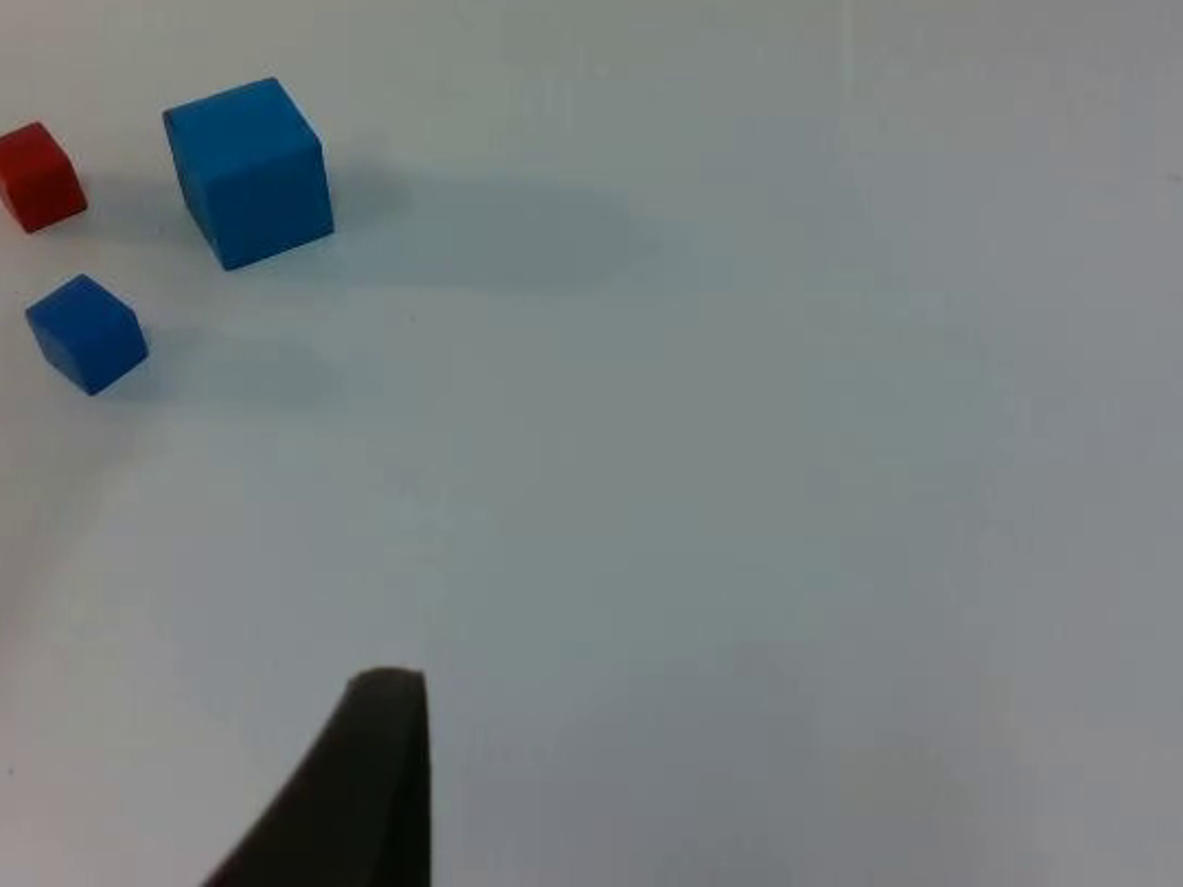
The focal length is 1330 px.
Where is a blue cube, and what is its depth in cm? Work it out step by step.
Position in the image: (248, 154)
Edge pixels: (226, 93), (279, 253)
Apparent span = sqrt((279 - 226)^2 + (253 - 93)^2) = 169 px
True span: about 6.7 cm
Depth = focal length * true span / apparent span = 1330 * 6.7 / 169 = 52.7 cm
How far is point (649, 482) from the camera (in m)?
0.476
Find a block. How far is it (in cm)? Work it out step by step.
Position in the image: (29, 165)
Edge pixels: (12, 132), (56, 220)
Apparent span = sqrt((56 - 12)^2 + (220 - 132)^2) = 98 px
True span: about 4.0 cm
Depth = focal length * true span / apparent span = 1330 * 4.0 / 98 = 54.3 cm
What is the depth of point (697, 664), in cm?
42.8
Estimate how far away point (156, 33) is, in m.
0.661
